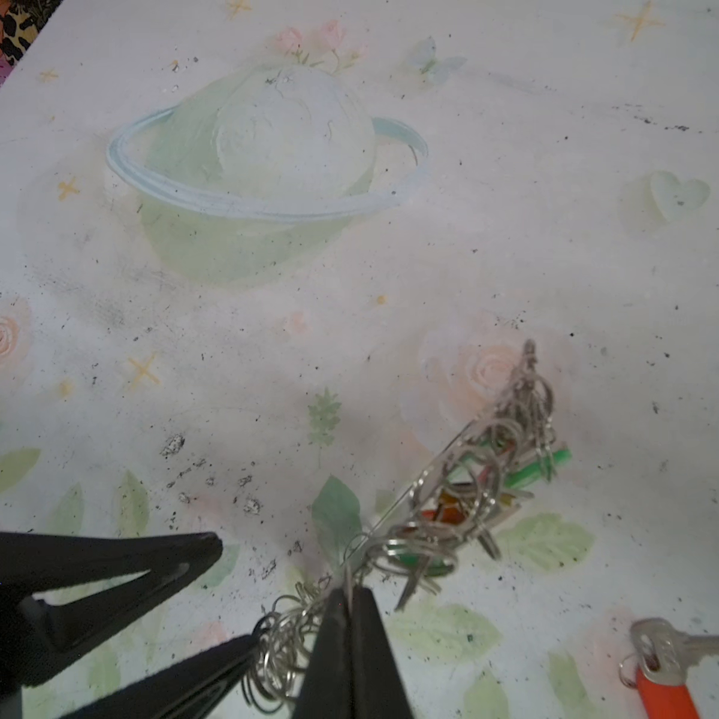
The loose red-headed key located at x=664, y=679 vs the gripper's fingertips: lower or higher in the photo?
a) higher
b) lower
b
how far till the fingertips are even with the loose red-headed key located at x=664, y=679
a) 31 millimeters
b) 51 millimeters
b
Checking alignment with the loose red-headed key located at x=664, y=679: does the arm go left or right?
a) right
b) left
a
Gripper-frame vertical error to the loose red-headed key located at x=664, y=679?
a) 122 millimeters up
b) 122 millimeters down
b
